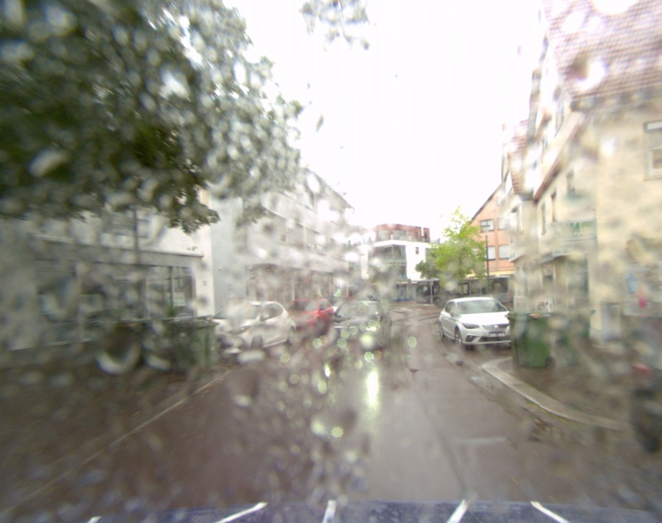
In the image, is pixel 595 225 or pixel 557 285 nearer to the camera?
pixel 595 225

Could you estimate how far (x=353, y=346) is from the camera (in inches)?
556

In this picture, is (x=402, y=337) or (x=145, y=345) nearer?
(x=145, y=345)

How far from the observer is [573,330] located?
7.34 meters

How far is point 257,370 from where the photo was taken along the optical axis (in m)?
8.94

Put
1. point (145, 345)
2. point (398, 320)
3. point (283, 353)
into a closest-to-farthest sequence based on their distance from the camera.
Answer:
point (145, 345), point (283, 353), point (398, 320)

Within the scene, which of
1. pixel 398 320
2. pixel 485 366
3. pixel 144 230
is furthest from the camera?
pixel 398 320

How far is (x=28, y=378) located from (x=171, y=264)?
17.9 ft

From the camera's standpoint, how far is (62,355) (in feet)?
33.0

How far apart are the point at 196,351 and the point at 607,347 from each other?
30.8 ft

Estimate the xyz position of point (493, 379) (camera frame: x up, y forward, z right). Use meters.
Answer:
(-2.25, 7.29, 3.10)

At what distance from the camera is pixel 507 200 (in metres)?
26.7

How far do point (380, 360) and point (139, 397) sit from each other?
587 cm

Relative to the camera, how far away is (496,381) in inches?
279

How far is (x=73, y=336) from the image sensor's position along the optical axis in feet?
34.4

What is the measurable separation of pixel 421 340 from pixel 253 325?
21.8ft

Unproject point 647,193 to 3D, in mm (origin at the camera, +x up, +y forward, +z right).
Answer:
(1535, 9270, 7306)

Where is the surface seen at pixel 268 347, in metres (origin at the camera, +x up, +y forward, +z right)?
(-2.44, 11.02, -1.77)

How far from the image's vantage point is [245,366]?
375 inches

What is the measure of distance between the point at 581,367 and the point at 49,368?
1185 centimetres

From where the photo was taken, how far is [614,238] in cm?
945

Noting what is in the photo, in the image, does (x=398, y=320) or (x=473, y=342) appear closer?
(x=473, y=342)

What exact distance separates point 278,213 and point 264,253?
243cm
